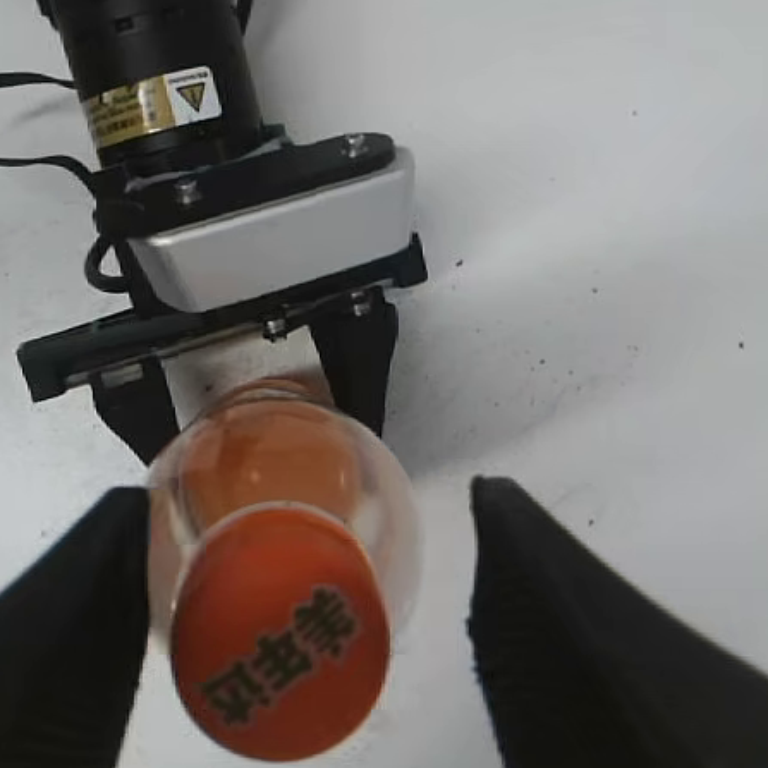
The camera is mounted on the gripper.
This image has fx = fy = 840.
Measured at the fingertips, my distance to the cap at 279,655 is 1.9 centimeters.
